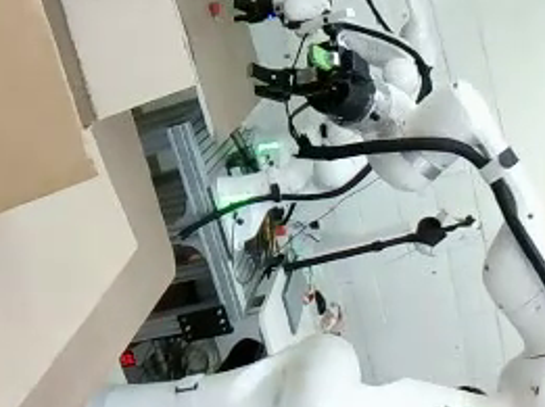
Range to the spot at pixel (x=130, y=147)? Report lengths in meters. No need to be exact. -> The distance from the camera to the spot at pixel (x=130, y=147) is 1.12 m.
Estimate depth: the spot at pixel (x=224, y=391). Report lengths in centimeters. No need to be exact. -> Looking through the camera, the spot at pixel (x=224, y=391) is about 103 cm away.
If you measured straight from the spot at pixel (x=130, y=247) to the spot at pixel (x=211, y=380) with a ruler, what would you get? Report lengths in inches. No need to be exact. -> The 3D distance between the spot at pixel (x=130, y=247) and the spot at pixel (x=211, y=380) comes to 15 in.
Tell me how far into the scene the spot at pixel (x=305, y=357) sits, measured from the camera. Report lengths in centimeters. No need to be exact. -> The range from the camera to the spot at pixel (x=305, y=357) is 104 cm.
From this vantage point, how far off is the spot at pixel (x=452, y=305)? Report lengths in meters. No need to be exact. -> Looking through the camera, the spot at pixel (x=452, y=305) is about 3.65 m away.
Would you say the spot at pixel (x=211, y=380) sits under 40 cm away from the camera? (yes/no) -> No.
